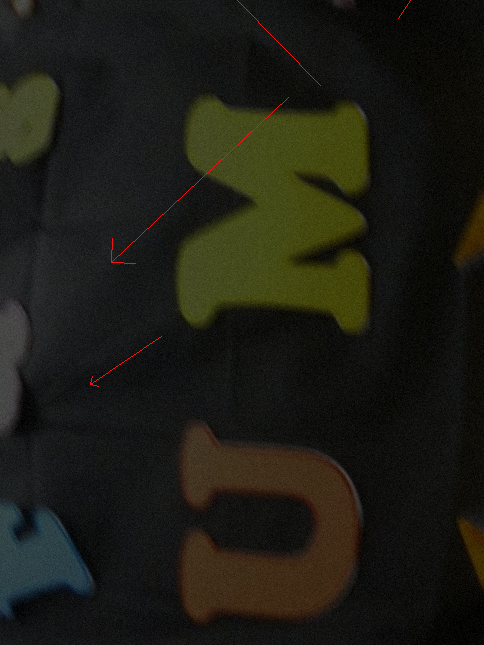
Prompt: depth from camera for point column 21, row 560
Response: around 26.2 inches

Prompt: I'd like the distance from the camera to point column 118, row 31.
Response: around 29.6 inches

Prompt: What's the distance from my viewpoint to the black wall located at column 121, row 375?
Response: around 26.7 inches

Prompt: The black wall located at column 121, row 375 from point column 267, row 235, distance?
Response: around 12.5 inches

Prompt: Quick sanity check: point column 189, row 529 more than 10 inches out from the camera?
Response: yes

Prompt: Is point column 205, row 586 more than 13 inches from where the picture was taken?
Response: yes

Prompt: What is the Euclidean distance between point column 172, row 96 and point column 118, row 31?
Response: around 9.0 inches

